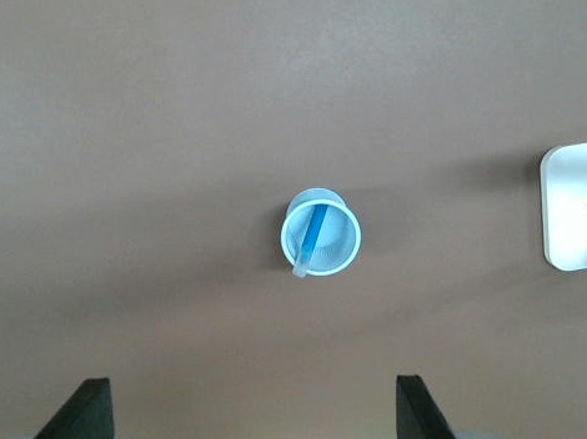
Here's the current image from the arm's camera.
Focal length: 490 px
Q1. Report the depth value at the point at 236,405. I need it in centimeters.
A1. 70.3

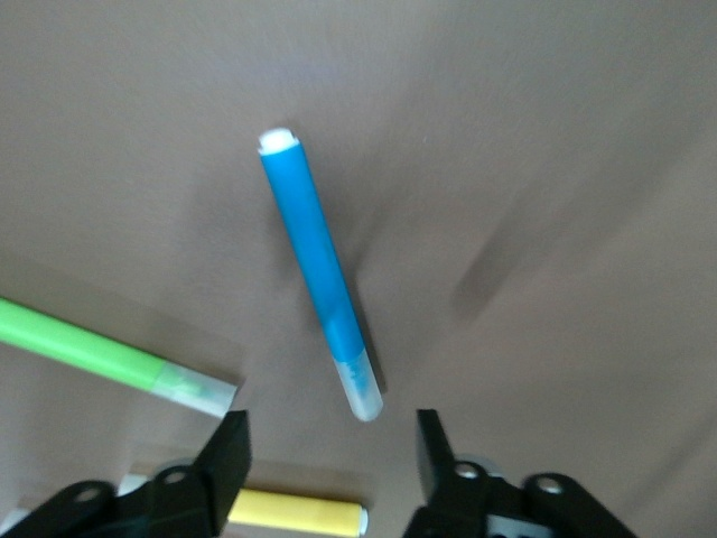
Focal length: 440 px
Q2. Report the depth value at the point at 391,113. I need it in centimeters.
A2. 15.8

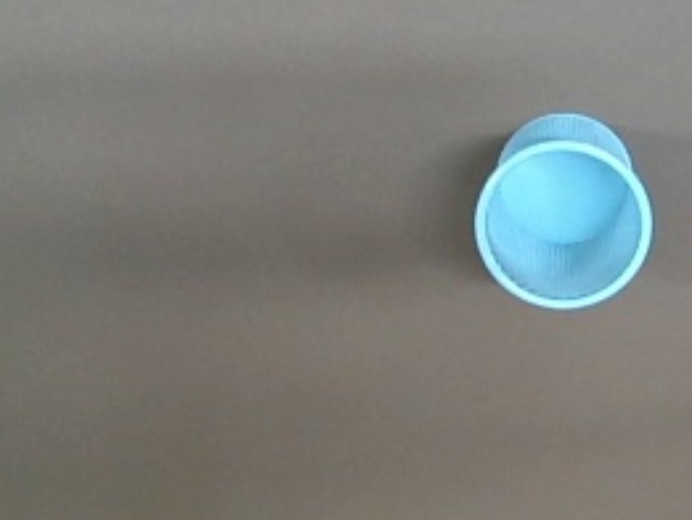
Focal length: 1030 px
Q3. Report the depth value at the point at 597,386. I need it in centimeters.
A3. 64.1

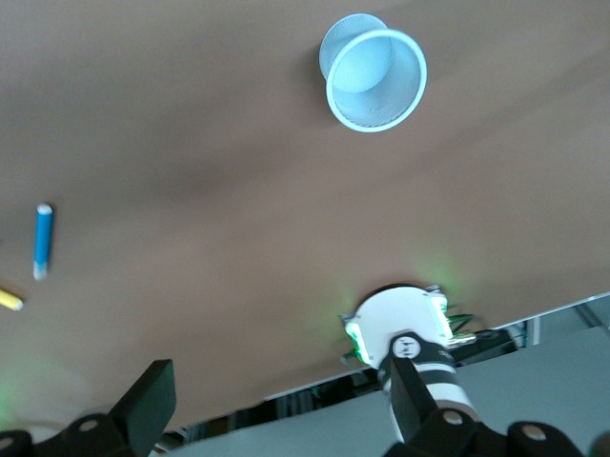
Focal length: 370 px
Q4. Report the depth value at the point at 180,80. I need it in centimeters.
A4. 39.4

